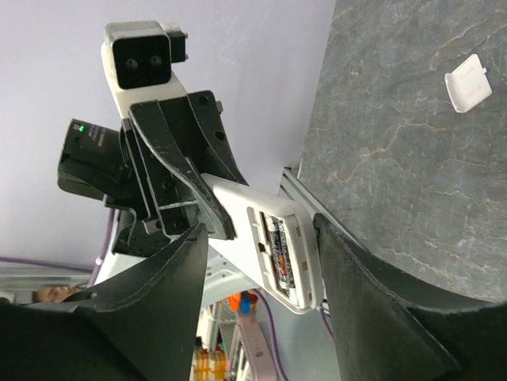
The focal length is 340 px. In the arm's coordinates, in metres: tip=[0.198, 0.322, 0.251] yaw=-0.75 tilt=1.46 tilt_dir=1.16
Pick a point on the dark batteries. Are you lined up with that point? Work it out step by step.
Dark batteries: at (281, 255)
Going straight down, the gripper lands at: (277, 231)
Gap right in the image ≈ -0.010 m
Gap up in the image ≈ -0.009 m
Image right, in the arm's axes = (cos(yaw), sin(yaw)) = (cos(-0.75), sin(-0.75)) = (0.732, -0.682)
Image up, in the arm's axes = (-sin(yaw), cos(yaw)) = (0.682, 0.732)
Move = gap right × image right + gap up × image up = -0.010 × (0.732, -0.682) + (-0.009) × (0.682, 0.732) = (-0.013, 0.000) m
Goal = tip + move = (0.198, 0.322) + (-0.013, 0.000) = (0.185, 0.322) m
Length of the move = √((-0.013)² + 0.000²) = 0.013 m
Lined up (within 0.02 m)? 0.013 < 0.02, so yes
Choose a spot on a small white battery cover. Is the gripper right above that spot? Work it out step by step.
Small white battery cover: at (468, 82)
Going straight down, the gripper lands at: (277, 231)
Gap right in the image ≈ -0.062 m (as if seen from straight overhead; perspective puts the point's pixel right of the landing spot)
Gap up in the image ≈ 0.177 m
Image right, in the arm's axes = (cos(yaw), sin(yaw)) = (cos(-0.75), sin(-0.75)) = (0.732, -0.682)
Image up, in the arm's axes = (-sin(yaw), cos(yaw)) = (0.682, 0.732)
Move = gap right × image right + gap up × image up = -0.062 × (0.732, -0.682) + 0.177 × (0.682, 0.732) = (0.075, 0.172) m
Goal = tip + move = (0.198, 0.322) + (0.075, 0.172) = (0.273, 0.494) m
Length of the move = √(0.075² + 0.172²) = 0.188 m
Lined up (within 0.02 m)? 0.188 ≥ 0.02, so no
